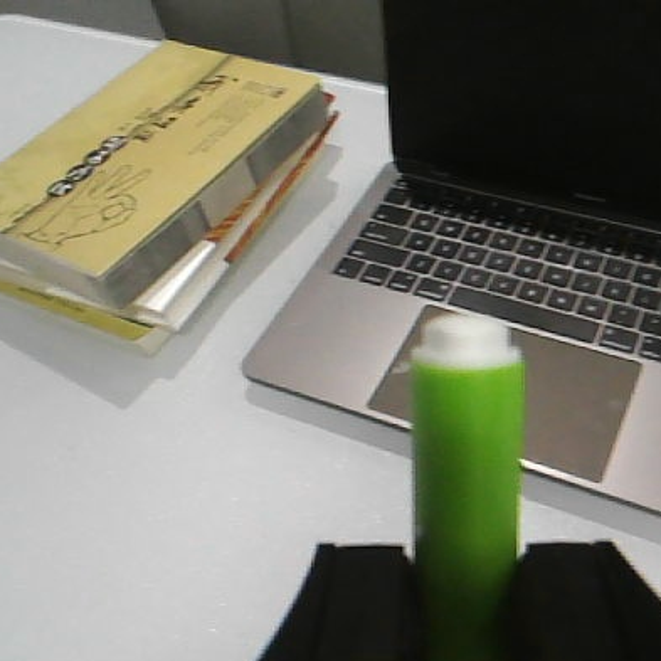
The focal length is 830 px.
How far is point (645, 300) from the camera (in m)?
0.50
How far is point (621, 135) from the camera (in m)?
0.52
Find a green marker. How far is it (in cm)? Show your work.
Position in the image: (466, 362)
Endpoints: (416, 560), (515, 560)
Size in the image = 515 - 416 = 99 px
Physical size ~ 1.3 cm
Depth = focal length * physical size / size in the image = 830 * 1.3 / 99 = 10.9 cm
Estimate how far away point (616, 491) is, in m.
0.42
